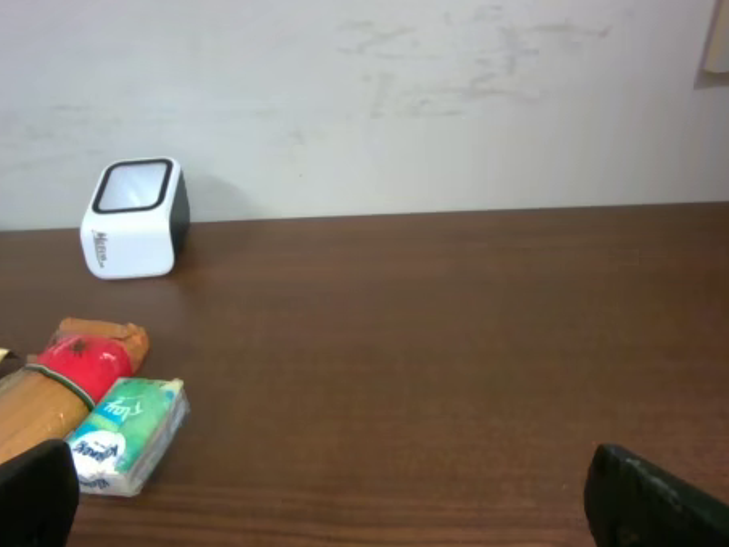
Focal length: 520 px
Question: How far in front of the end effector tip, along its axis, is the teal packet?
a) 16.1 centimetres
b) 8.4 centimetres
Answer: a) 16.1 centimetres

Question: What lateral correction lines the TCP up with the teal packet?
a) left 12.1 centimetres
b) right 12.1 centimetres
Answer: a) left 12.1 centimetres

